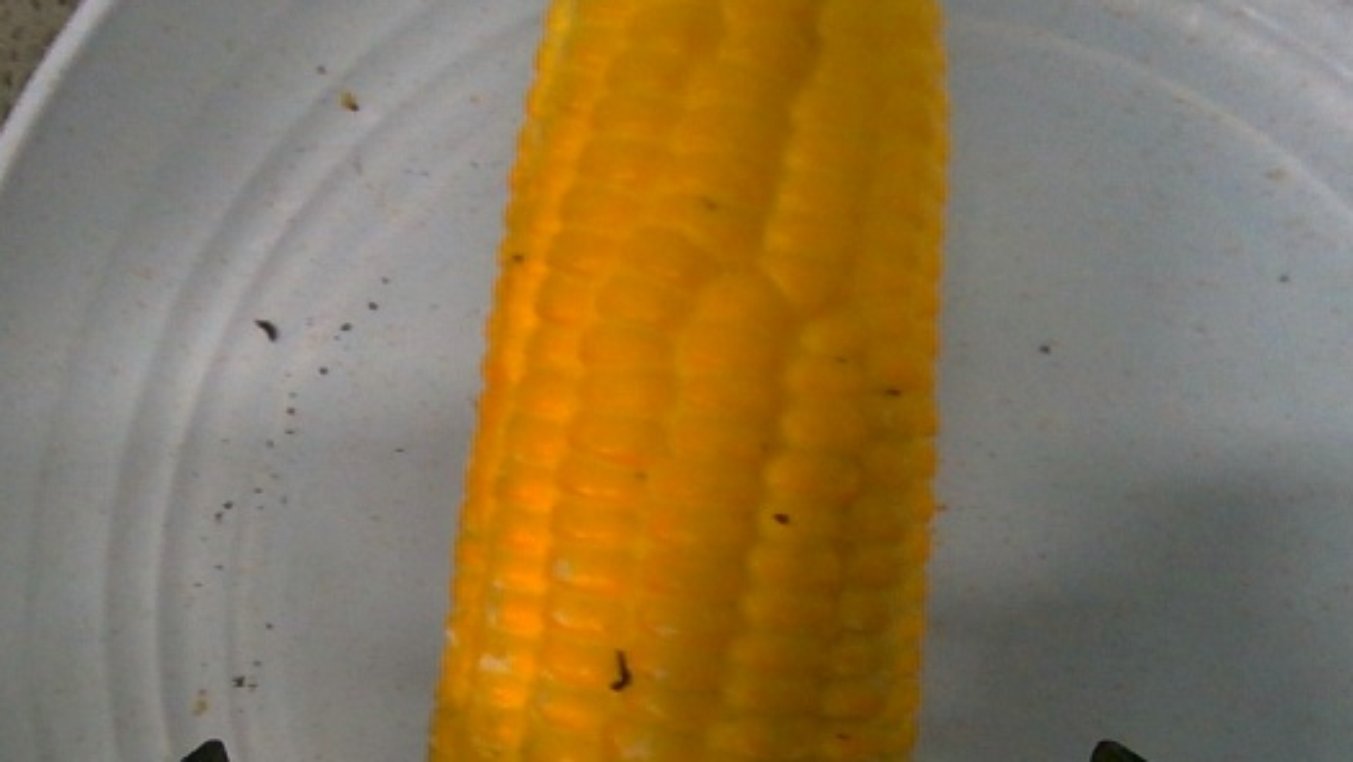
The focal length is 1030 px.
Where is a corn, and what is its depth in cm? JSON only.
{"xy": [682, 678], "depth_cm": 8.4}
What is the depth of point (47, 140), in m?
0.112
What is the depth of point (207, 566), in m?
0.139
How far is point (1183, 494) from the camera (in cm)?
12.1
